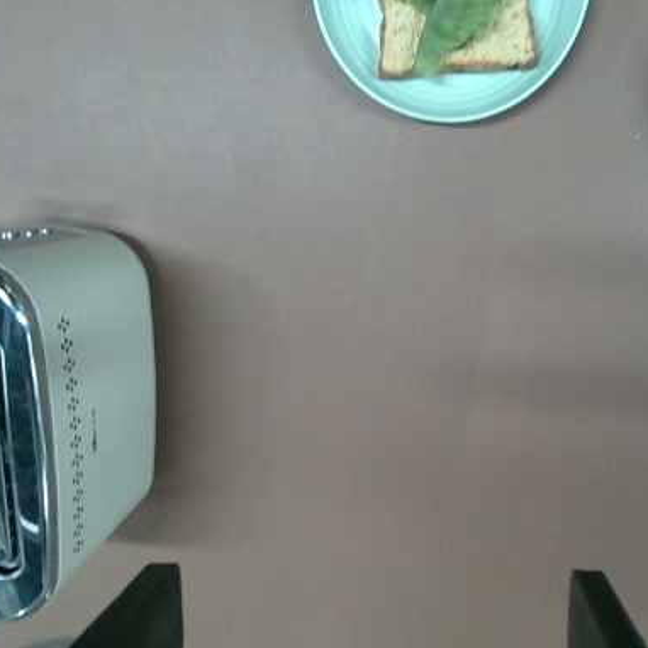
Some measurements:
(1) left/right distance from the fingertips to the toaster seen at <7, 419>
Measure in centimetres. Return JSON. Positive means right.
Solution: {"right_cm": -23.7}
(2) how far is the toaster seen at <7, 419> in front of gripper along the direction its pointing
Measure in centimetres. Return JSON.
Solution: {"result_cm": 22.9}
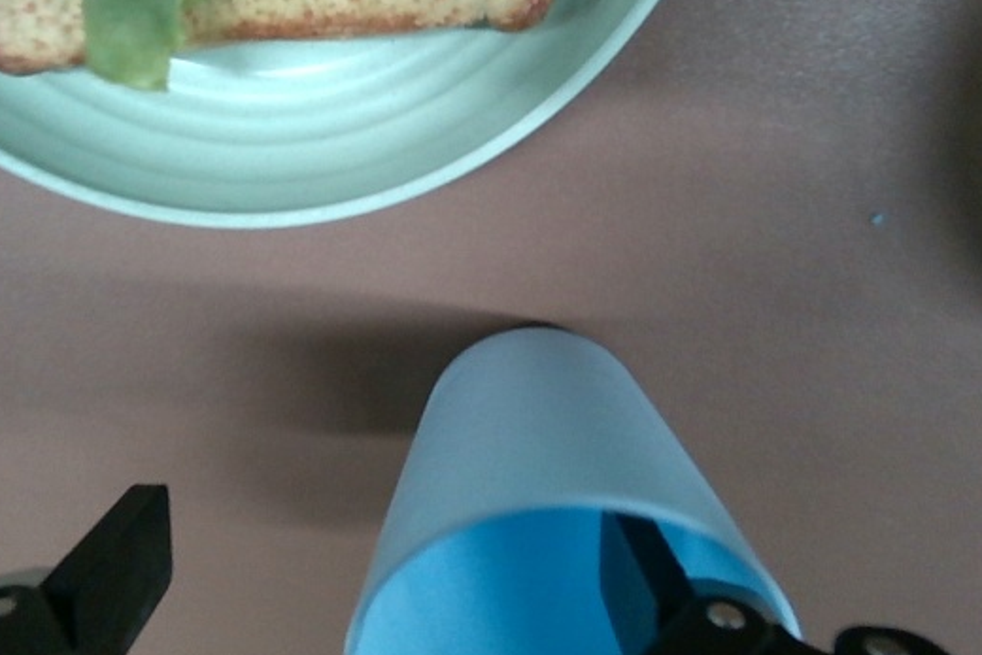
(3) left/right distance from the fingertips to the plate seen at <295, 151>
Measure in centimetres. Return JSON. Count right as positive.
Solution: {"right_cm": -2.1}
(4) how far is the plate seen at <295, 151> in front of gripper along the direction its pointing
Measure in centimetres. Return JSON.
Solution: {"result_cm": 0.8}
